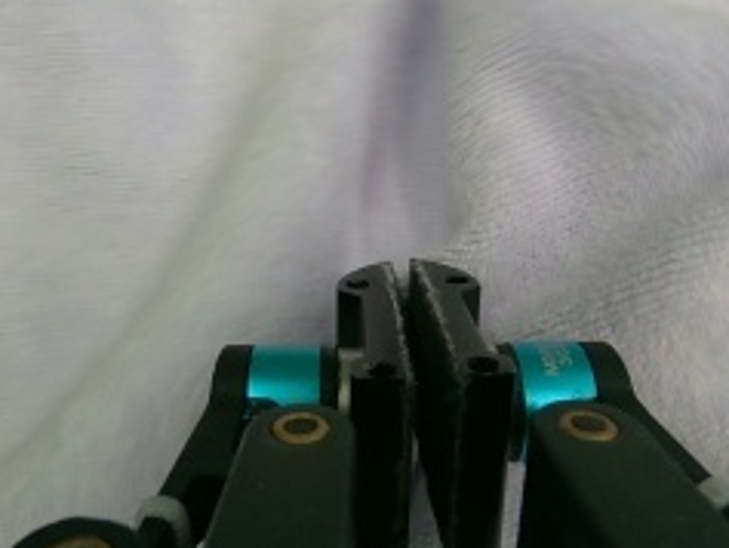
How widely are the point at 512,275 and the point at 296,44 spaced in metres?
0.087

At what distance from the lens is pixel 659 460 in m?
0.066

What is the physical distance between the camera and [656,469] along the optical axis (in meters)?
0.065

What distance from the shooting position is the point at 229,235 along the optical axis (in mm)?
155

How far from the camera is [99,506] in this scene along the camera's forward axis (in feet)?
0.422

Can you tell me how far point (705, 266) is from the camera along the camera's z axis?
130 mm

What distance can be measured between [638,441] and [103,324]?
0.131 m

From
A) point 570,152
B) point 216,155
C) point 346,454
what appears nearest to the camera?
point 346,454

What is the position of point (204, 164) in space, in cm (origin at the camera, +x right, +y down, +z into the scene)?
(-4.1, -2.8, 17.0)

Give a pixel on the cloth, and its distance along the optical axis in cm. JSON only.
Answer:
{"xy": [678, 158], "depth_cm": 13.7}

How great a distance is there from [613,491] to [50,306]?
14.3cm

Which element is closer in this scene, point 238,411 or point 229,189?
point 238,411

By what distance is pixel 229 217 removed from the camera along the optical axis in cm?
15.8

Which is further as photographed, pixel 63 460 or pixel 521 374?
pixel 63 460

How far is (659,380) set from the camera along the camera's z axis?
12.6 cm

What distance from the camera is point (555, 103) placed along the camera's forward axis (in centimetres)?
15.2

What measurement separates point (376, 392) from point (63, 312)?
0.111 m

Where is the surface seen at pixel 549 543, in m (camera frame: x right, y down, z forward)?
(0.019, 0.028, 0.070)
